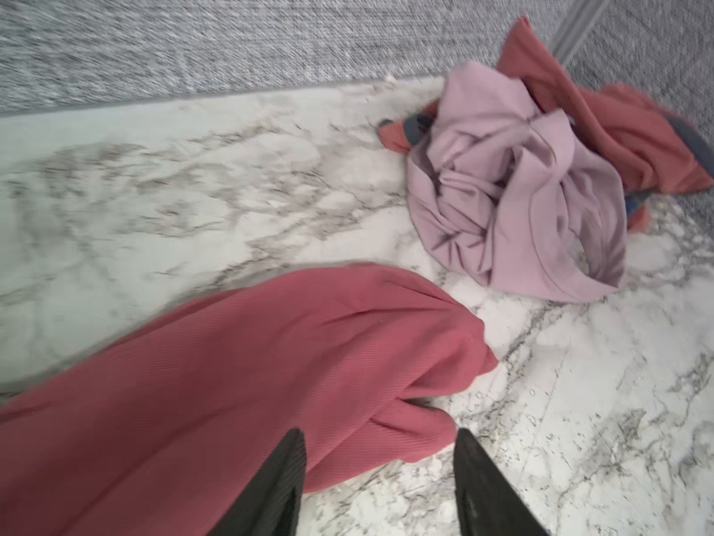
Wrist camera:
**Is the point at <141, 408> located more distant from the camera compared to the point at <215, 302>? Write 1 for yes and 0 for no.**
0

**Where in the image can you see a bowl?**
I don't see a bowl.

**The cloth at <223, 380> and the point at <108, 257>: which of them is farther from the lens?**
The point at <108, 257> sits farther back.

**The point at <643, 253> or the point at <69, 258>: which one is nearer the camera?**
That's the point at <69, 258>.

